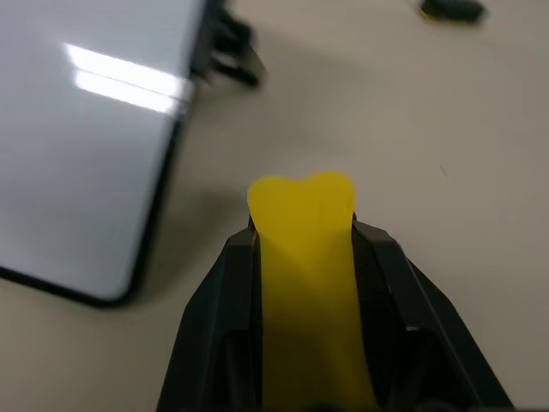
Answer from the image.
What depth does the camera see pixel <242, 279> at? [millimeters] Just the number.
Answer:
71
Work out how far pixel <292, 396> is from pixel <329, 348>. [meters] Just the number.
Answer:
0.013
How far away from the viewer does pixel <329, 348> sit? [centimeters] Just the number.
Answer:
7.7
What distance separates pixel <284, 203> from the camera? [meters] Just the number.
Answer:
0.095
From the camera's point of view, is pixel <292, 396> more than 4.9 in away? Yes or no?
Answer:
No
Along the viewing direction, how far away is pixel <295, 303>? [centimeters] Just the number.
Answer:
8.2
